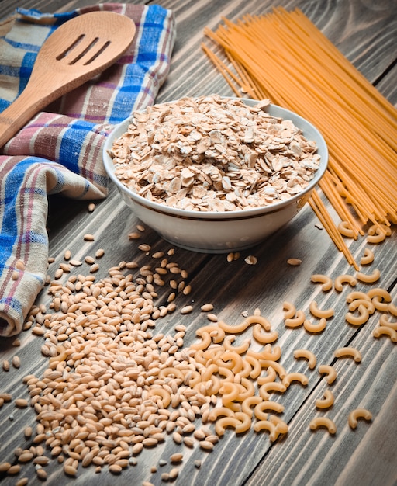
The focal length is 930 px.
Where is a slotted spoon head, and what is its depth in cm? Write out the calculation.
Position in the image: (84, 46)
Opposite edges: (32, 74), (132, 22)
Size in the image = √((132 − 32)² + (74 − 22)²) = 113 px
True size ≈ 8.5 cm
Depth = focal length × true size / size in the image = 930 × 8.5 / 113 = 70.0 cm
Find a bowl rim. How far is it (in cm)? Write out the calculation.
Position in the image: (222, 214)
Opposite edges: (113, 182), (327, 163)
Size in the image = √((327 − 113)² + (182 − 163)²) = 215 px
True size ≈ 12.7 cm
Depth = focal length × true size / size in the image = 930 × 12.7 / 215 = 54.9 cm
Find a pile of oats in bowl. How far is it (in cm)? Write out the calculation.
Position in the image: (213, 155)
Opposite edges: (112, 151), (319, 160)
Size in the image = √((319 − 112)² + (160 − 151)²) = 207 px
True size ≈ 12.6 cm
Depth = focal length × true size / size in the image = 930 × 12.6 / 207 = 56.6 cm
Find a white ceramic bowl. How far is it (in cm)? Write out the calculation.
Position in the image: (219, 222)
Opposite edges: (137, 216), (315, 185)
Size in the image = √((315 − 137)² + (216 − 185)²) = 181 px
True size ≈ 10.8 cm
Depth = focal length × true size / size in the image = 930 × 10.8 / 181 = 55.5 cm
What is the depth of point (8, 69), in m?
0.704
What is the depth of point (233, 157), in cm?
56.1
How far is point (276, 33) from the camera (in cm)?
74.8
